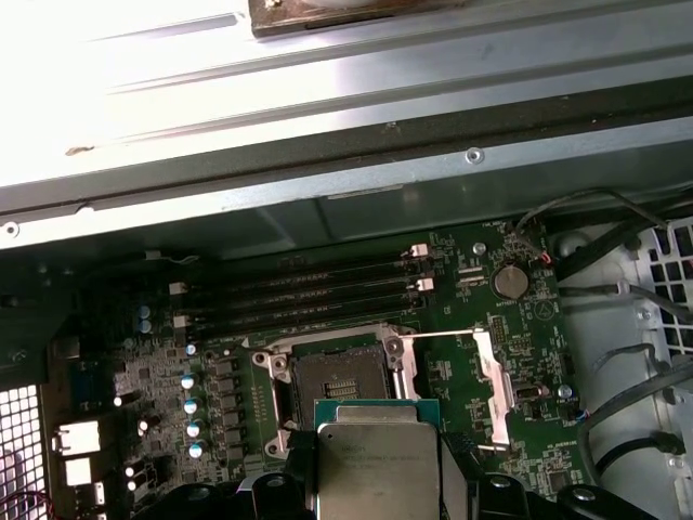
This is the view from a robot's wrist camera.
What's the extra depth of the spot at pixel <489, 320> beyond the grey metal cpu cover @ <498, 384>? (in cm) Roughly is fine.
Answer: 5 centimeters
Is the spot at pixel <375, 203> more in the foreground than the spot at pixel <369, 263>?
Answer: yes
With the spot at pixel <434, 190> as zero, what's the depth of the spot at pixel <352, 330>? (in cm) Roughly is fine.
Answer: 9 centimeters
Measure how much further back the spot at pixel <569, 452> is relative to the spot at pixel <118, 169>. (in cm) Roughly is fine.
Answer: 13 centimeters
